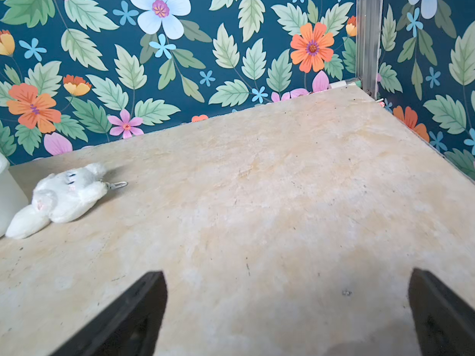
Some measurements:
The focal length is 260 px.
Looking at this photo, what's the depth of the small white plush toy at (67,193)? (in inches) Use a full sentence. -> Seen from the camera, the small white plush toy at (67,193) lies at a depth of 11.8 in.
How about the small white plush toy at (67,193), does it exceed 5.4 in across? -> No
